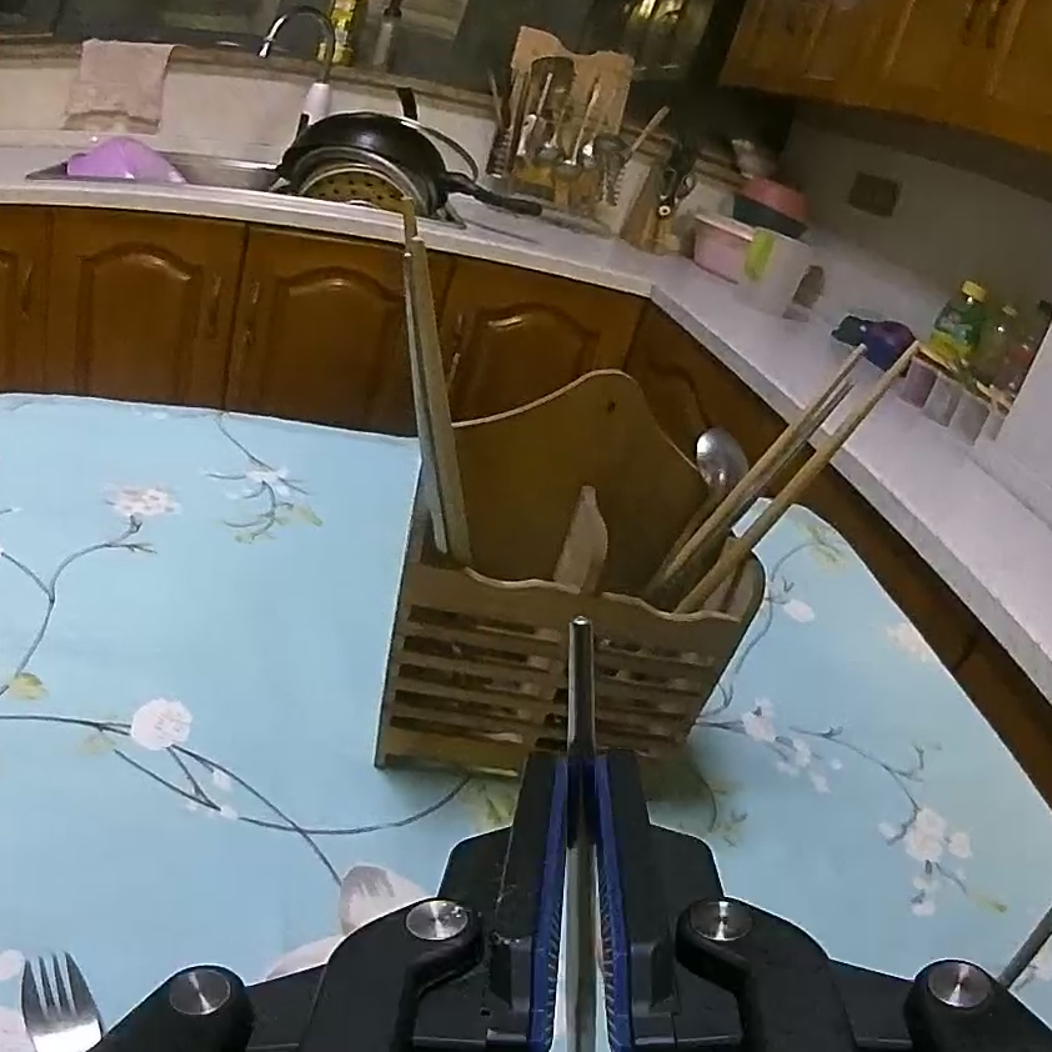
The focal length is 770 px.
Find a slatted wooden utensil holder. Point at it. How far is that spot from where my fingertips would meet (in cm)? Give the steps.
Where the fingertips would meet: at (568, 777), depth ≈ 13.1 cm
Slatted wooden utensil holder: at (480, 651), depth ≈ 31.5 cm
Ahead = object depth - fingertip depth = 31.5 - 13.1 = 18.4 cm
Right of the fingertips ≈ -3.6 cm
Down from the fingertips ≈ -0.4 cm
Distance = √(ahead² + right² + down²) = √(18.4² + (-3.6)² + (-0.4)²) = 18.8 cm
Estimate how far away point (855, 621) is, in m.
0.60
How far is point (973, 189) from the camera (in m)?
1.26
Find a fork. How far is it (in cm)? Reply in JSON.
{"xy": [63, 1017], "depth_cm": 19.2}
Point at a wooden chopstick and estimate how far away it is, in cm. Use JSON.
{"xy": [730, 561], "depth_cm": 32.3}
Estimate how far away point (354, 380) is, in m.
1.30
